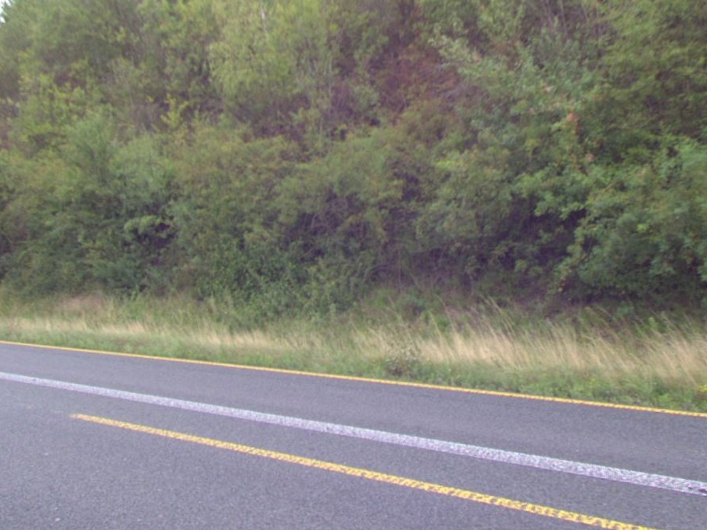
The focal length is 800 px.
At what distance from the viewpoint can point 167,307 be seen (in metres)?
18.8

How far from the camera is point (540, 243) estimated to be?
13117mm

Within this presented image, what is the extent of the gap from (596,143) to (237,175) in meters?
8.08

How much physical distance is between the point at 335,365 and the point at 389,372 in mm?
948

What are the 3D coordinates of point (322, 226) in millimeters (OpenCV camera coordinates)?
(-670, -795, 16909)

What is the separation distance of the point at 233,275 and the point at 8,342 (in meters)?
5.11

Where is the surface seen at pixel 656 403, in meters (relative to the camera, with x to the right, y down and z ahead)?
(3.20, 1.43, 8.59)

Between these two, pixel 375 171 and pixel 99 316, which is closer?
pixel 375 171

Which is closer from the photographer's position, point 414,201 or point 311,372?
point 311,372

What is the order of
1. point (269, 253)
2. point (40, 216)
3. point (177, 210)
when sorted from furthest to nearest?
point (40, 216), point (177, 210), point (269, 253)

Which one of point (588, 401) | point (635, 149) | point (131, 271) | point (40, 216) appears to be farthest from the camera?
point (40, 216)

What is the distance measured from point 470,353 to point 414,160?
5.24m

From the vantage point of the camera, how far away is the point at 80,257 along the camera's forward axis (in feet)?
71.1

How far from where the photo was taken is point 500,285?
13.9 metres

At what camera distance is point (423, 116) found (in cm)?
1704

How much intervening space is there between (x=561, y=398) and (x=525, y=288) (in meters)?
5.24

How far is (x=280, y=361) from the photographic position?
12266mm

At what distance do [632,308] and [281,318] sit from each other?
6.82 meters

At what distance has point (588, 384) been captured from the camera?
31.0ft

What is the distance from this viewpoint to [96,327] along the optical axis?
17.3 meters

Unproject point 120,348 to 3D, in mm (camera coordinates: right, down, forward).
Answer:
(-4394, 1528, 14801)

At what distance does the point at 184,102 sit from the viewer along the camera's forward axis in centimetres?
2568

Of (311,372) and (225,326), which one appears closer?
(311,372)
